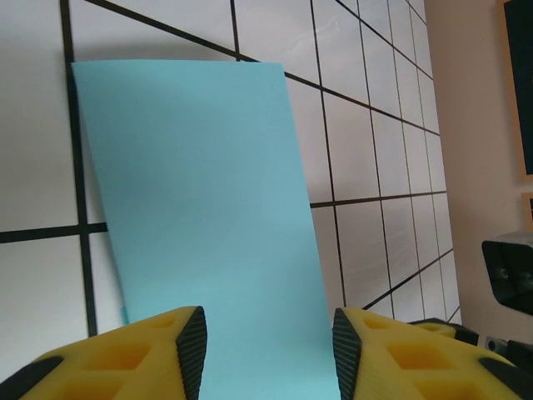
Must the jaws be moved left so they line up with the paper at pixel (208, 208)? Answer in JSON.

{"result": true}

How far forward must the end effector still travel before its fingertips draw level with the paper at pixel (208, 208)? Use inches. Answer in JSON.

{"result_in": 3.2}

